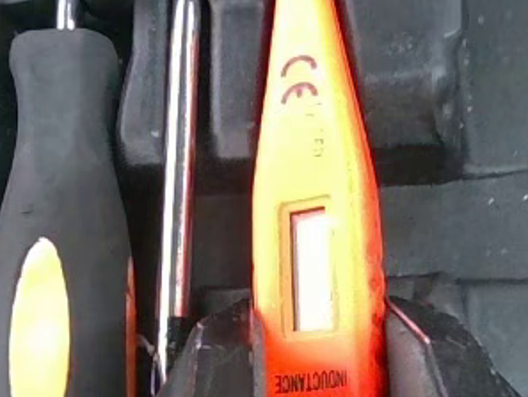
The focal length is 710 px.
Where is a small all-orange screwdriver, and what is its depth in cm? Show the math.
Pixel: (315, 285)
Edges: (254, 252), (381, 245)
Span in pixels = √((381 - 254)² + (252 - 245)²) = 127 px
Real span ≈ 1.8 cm
Distance = focal length · real span / span in pixels = 710 · 1.8 / 127 = 10.1 cm
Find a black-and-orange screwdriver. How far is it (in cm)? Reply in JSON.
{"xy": [47, 337], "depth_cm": 10.5}
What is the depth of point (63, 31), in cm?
11.8
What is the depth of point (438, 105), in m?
0.108
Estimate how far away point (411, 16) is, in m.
0.109
